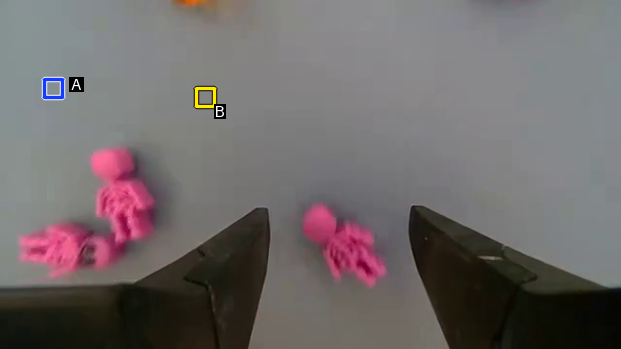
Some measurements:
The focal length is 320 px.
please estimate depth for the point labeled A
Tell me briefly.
0.120m.
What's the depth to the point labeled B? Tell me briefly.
About 0.118m from the camera.
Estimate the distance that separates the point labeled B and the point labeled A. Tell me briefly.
0.059m or so.
